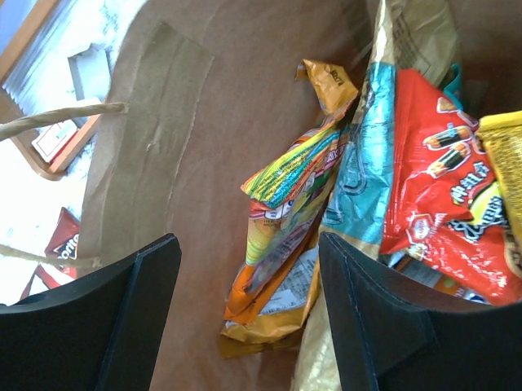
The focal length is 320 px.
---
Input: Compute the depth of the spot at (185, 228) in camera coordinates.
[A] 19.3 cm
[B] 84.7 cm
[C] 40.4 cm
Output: [A] 19.3 cm
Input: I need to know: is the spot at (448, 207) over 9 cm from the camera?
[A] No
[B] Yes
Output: [B] Yes
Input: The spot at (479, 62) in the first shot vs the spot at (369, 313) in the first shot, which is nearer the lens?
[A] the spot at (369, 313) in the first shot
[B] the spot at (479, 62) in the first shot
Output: [A] the spot at (369, 313) in the first shot
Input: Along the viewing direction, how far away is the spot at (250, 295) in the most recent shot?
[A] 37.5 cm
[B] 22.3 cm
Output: [B] 22.3 cm
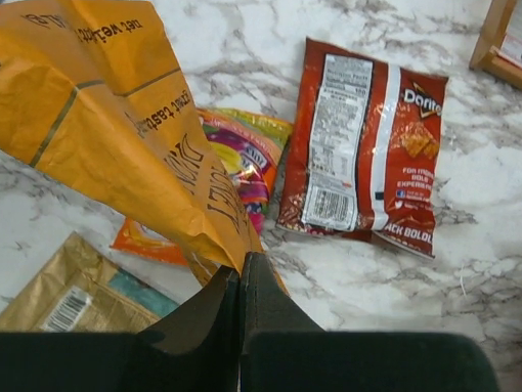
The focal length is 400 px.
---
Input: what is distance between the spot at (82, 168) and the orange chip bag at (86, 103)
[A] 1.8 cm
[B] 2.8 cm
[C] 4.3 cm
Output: [A] 1.8 cm
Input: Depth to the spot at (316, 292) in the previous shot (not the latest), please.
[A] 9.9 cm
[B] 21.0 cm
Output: [B] 21.0 cm
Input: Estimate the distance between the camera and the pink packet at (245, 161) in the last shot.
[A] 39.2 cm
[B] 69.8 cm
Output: [A] 39.2 cm
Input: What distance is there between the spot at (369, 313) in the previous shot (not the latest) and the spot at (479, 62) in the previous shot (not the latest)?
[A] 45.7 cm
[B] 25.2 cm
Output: [B] 25.2 cm
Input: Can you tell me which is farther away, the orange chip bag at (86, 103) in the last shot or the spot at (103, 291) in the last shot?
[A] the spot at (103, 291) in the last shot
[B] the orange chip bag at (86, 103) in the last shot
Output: [A] the spot at (103, 291) in the last shot
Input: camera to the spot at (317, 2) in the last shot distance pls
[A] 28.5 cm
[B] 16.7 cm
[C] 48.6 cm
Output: [C] 48.6 cm
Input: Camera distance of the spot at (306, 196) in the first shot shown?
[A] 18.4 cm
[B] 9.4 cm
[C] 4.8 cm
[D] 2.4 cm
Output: [A] 18.4 cm
